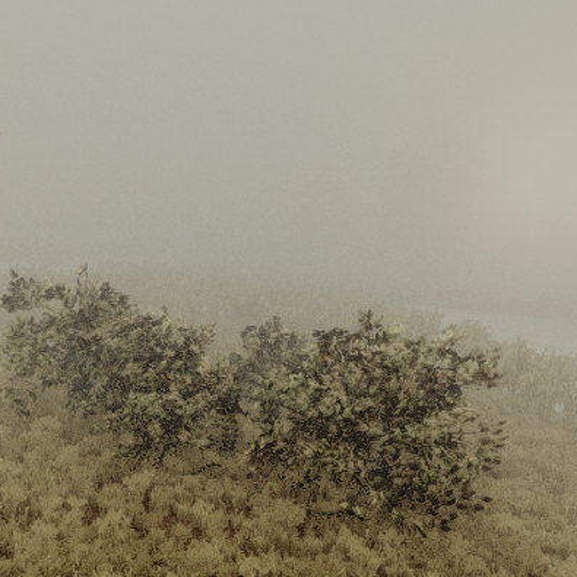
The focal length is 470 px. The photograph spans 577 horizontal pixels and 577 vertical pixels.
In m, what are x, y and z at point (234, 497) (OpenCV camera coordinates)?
(-0.99, 3.83, 8.03)

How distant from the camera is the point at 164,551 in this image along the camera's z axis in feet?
20.8

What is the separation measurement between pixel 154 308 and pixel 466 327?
16954 millimetres

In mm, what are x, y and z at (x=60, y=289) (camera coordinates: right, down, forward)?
(-4794, 54, 9476)

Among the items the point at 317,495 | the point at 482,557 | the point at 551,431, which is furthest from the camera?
the point at 551,431

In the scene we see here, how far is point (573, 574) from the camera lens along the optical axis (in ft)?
20.9

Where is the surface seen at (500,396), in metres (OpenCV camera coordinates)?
(6.96, 3.69, 15.91)

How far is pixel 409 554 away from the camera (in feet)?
24.3

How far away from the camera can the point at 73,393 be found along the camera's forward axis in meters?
10.7

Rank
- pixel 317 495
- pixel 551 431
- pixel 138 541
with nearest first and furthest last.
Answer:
pixel 138 541, pixel 317 495, pixel 551 431

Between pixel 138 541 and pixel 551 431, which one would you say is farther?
pixel 551 431

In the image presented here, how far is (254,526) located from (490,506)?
15.9ft

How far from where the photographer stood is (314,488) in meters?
8.65

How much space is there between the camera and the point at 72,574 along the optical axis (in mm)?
5348

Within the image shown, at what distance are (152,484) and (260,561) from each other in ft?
9.01

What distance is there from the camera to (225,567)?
236 inches

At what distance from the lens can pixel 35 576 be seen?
16.3 feet

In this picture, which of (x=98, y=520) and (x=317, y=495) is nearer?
(x=98, y=520)

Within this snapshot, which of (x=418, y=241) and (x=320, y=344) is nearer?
(x=320, y=344)

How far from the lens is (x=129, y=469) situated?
840cm

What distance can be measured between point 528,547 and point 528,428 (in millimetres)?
7017
